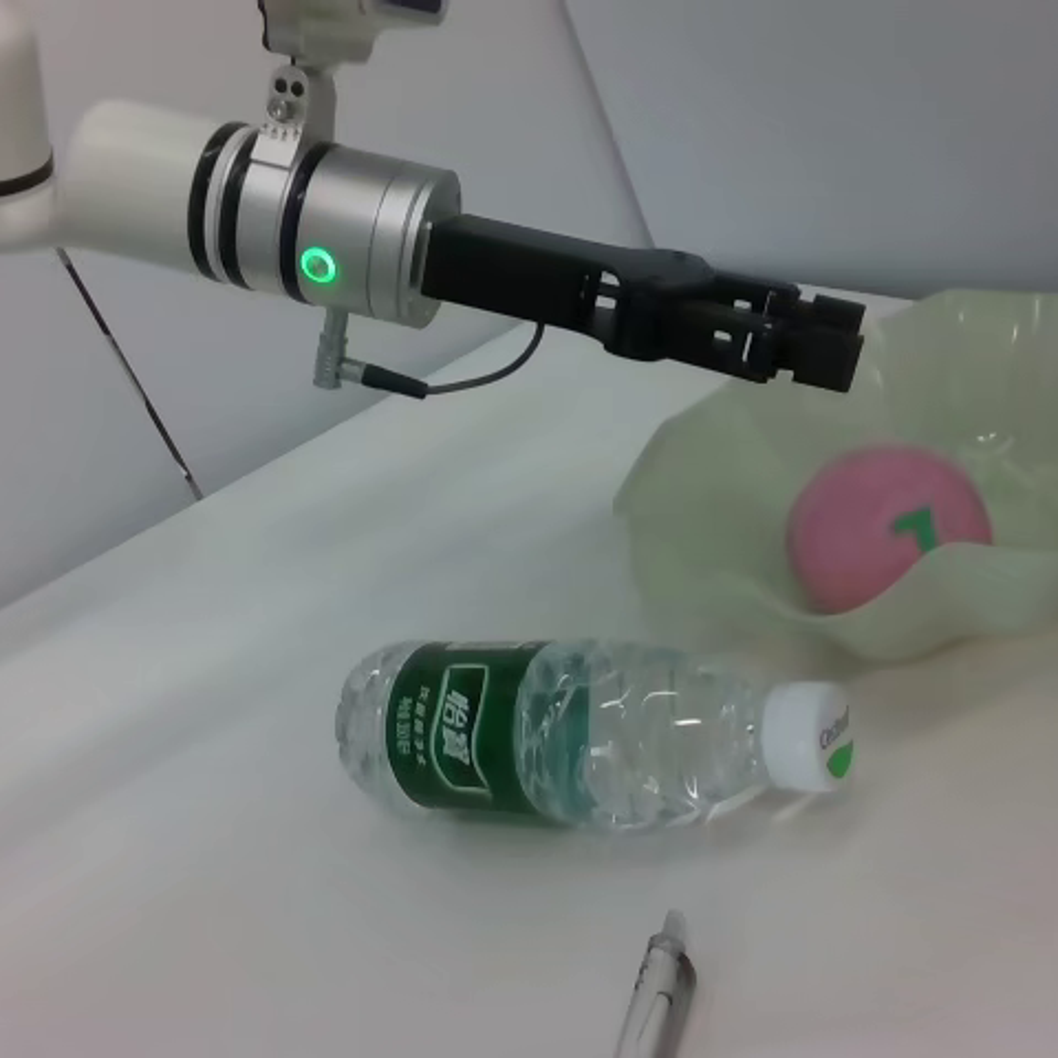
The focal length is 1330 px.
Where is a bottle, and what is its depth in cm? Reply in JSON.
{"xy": [600, 737], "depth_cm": 41.4}
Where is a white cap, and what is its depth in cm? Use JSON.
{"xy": [807, 739], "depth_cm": 38.6}
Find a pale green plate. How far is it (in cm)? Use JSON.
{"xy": [1037, 386], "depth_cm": 53.3}
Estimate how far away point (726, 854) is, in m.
0.41
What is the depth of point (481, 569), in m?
0.65
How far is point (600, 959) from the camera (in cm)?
39.5
